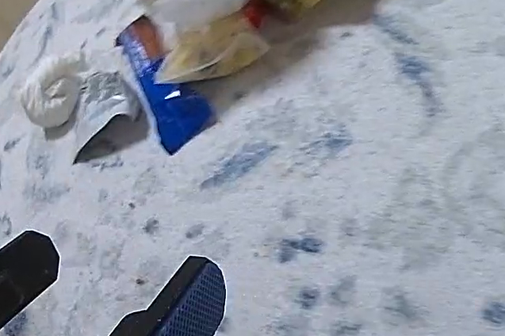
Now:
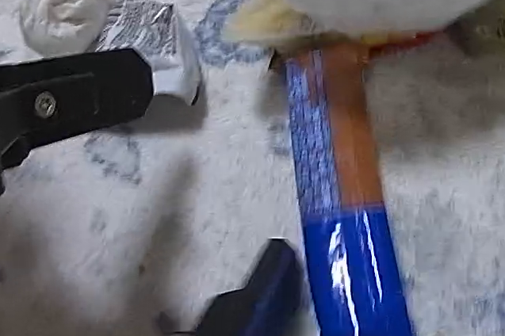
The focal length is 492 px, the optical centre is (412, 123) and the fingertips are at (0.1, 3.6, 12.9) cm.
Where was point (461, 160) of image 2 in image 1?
[292, 78]
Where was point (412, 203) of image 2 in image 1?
[269, 109]
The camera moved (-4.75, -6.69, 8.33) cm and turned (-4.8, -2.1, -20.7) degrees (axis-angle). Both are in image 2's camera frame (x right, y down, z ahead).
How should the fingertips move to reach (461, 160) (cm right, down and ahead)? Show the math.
Same point in image 1: (292, 78)
Lens distortion: small
With the camera's turn undone = (292, 78) rotated by (4.8, 2.1, 20.7) degrees = (340, 1)
Disparity in y = 1 - 160 = -159 px
Pixels from centre = 1 - 123 = -122 px
Depth = (focal length · move down - pixels from centre · move ahead) / disparity = (492 · (-6.69) - (-122) · 8.33) / (-159) = (-3291.48 - (-1016.26)) / (-159) = -2275.22 / (-159) = 14.3 cm
Right of the camera = (x - centre x) · depth / focal length = (461 - 412) · 14.3 / 492 = 1.4 cm
Down from the camera = (y - centre y) · depth / focal length = (160 - 123) · 14.3 / 492 = 1.1 cm
Offset = (right, down, depth) - fingertips = (1.4, 1.1, 14.3) - (0.1, 3.6, 12.9) = (1.3, -2.5, 1.4) cm
Is that point where the fingertips would close? no
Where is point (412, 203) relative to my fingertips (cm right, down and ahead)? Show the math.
Same point in image 1: (269, 109)
Lens distortion: small
With the camera's turn undone = (269, 109) rotated by (4.8, 2.1, 20.7) degrees = (308, 22)
Disparity in y = 22 - 203 = -181 px
Pixels from centre = 22 - 123 = -101 px
Depth = (focal length · move down - pixels from centre · move ahead) / disparity = (492 · (-6.69) - (-101) · 8.33) / (-181) = (-3291.48 - (-841.33)) / (-181) = -2450.15 / (-181) = 13.5 cm
Right of the camera = (x - centre x) · depth / focal length = (412 - 412) · 13.5 / 492 = 0.0 cm
Down from the camera = (y - centre y) · depth / focal length = (203 - 123) · 13.5 / 492 = 2.2 cm
Offset = (right, down, depth) - fingertips = (0.0, 2.2, 13.5) - (0.1, 3.6, 12.9) = (-0.1, -1.4, 0.6) cm
Is that point where the fingertips would close? maybe
